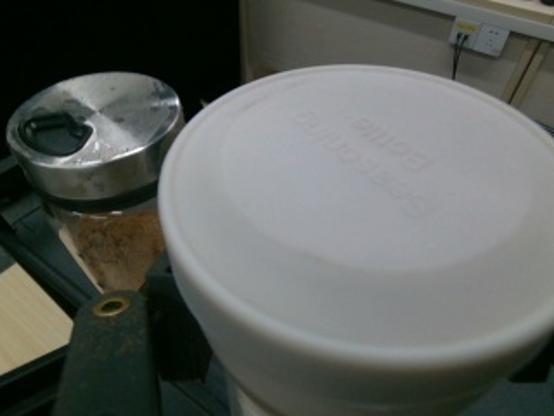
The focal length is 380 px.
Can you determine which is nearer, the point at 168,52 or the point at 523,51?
the point at 523,51

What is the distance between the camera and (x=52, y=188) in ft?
0.447

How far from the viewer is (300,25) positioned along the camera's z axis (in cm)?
149.5

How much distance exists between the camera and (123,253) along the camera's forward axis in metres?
0.161

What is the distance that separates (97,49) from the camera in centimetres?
129.5

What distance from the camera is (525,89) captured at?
1191mm

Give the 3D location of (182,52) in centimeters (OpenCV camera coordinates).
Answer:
(-37.7, -62.5, 154.2)

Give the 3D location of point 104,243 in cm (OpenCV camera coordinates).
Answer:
(-6.9, 1.4, 15.6)

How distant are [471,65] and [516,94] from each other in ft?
0.599

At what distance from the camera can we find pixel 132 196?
142mm

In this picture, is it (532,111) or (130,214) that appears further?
(532,111)

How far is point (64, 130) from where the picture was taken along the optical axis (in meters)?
0.141

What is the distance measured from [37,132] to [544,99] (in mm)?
1476

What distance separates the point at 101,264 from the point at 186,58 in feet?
5.141

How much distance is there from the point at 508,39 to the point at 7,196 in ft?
4.477

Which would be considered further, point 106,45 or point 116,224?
point 106,45

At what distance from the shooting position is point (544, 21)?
1.053 meters
